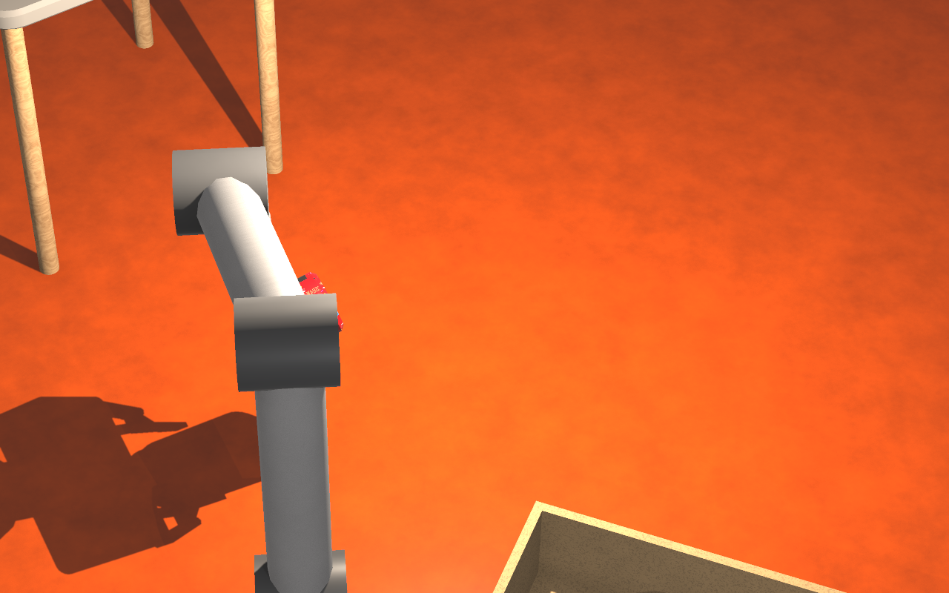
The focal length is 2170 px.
shallower of the point at column 400, row 78 and the point at column 222, row 238 = the point at column 222, row 238
direct distance the point at column 222, row 238–the point at column 336, row 444 = 0.6 m
the point at column 331, row 427 distance to camera = 2.9 m
camera depth of the point at column 311, row 457 = 2.3 m
the point at column 674, row 582 range from camera = 2.6 m
estimated depth of the point at column 336, row 444 = 2.9 m
depth of the point at column 384, row 199 = 3.2 m
